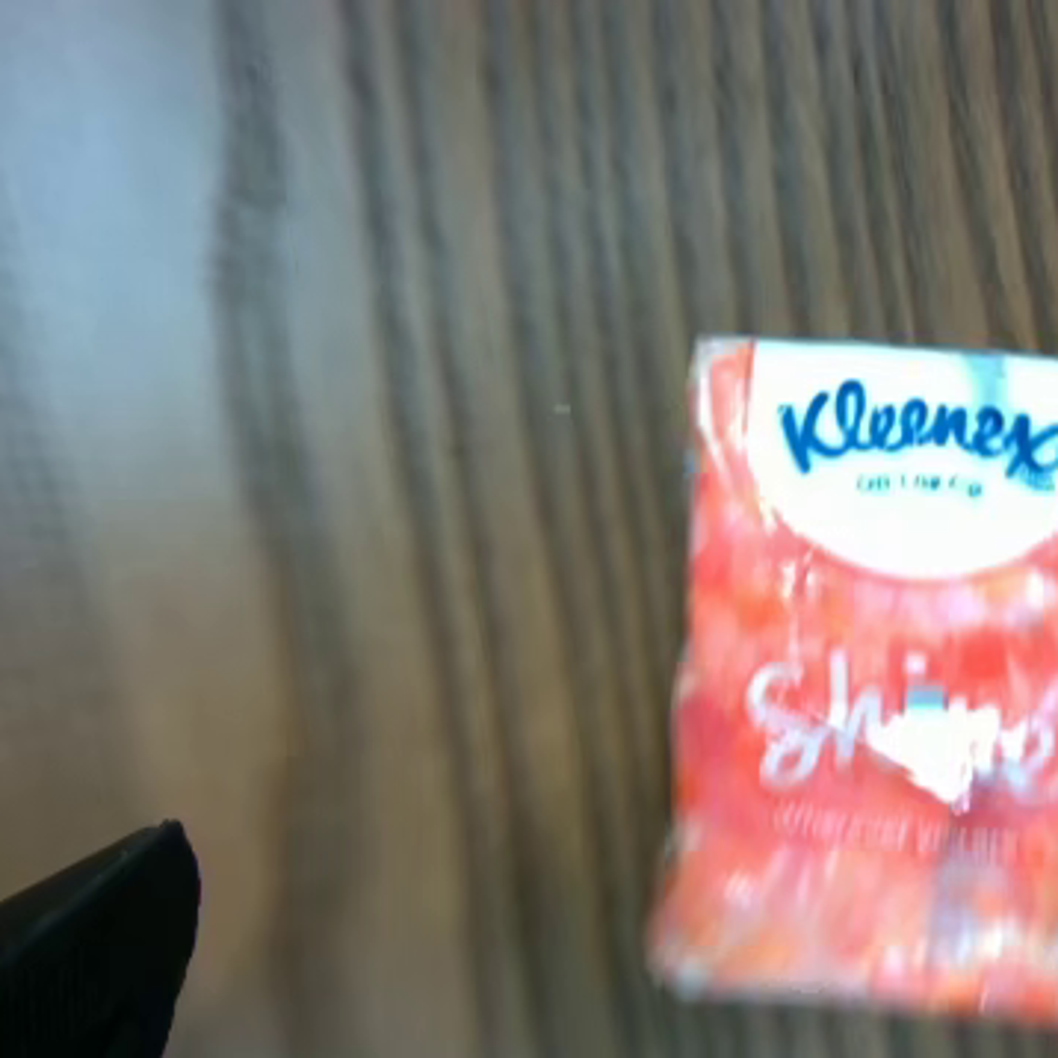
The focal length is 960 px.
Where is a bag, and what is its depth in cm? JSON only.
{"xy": [932, 483], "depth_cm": 10.4}
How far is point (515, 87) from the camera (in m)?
0.133
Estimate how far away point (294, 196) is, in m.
0.135
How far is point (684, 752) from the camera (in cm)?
10.9
